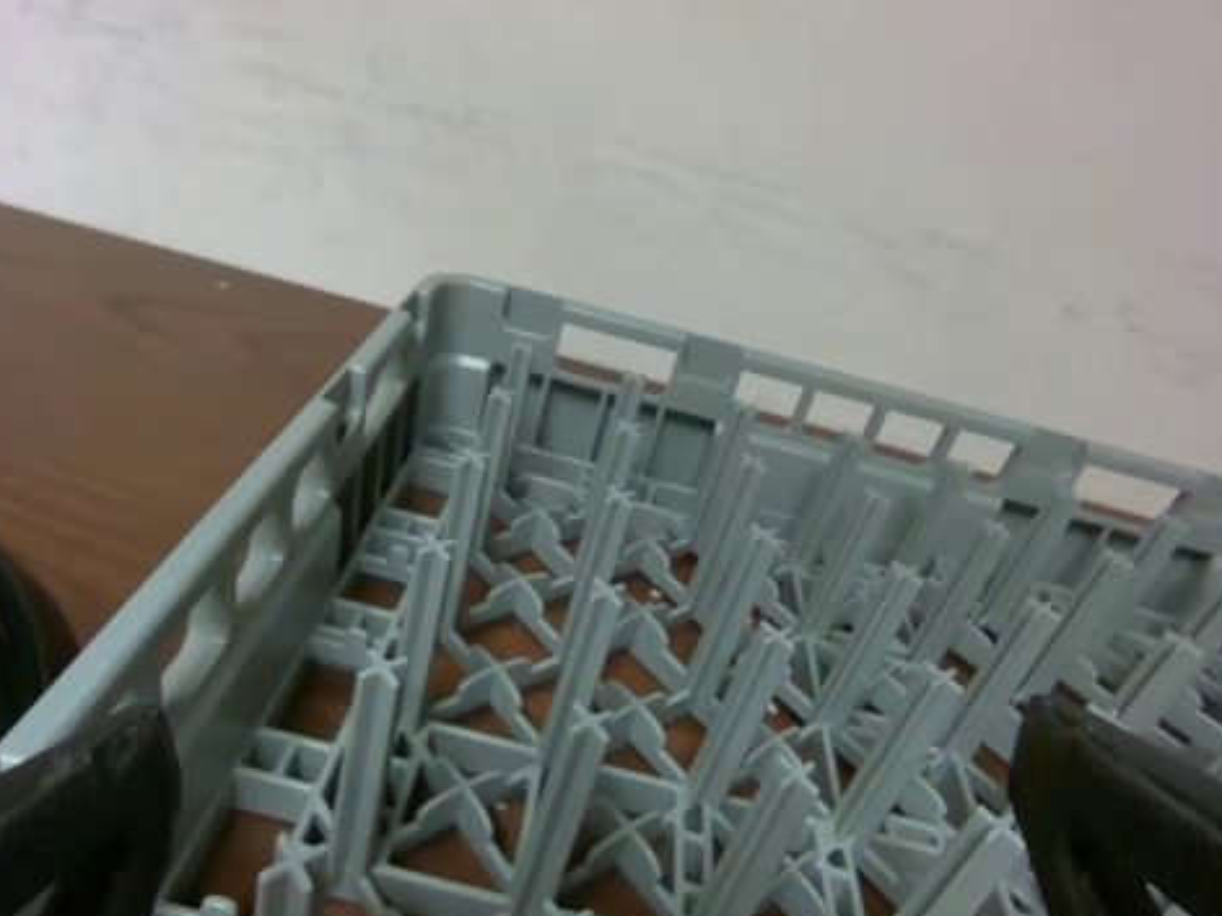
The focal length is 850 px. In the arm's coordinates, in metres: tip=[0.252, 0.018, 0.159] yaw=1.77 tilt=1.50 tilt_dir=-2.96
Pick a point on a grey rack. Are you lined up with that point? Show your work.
Grey rack: at (678, 688)
Spot straight below the gripper: below the picture
Offset right in the picture ≈ 0.070 m
Offset up in the picture ≈ 0.190 m
Picture right, in the arm's axes = (cos(yaw), sin(yaw)) = (cos(1.77), sin(1.77)) = (-0.198, 0.980)
Picture up, in the arm's axes = (-sin(yaw), cos(yaw)) = (-0.980, -0.198)
Move = offset right * picture right + offset up * picture up = 0.070 * (-0.198, 0.980) + 0.190 * (-0.980, -0.198) = (-0.200, 0.031) m
Target = tip + move = (0.252, 0.018) + (-0.200, 0.031) = (0.052, 0.049) m
Distance to move = sqrt((-0.200)^2 + 0.031^2) = 0.202 m
Lined up (within 0.02 m)? 0.202 >= 0.02, so no
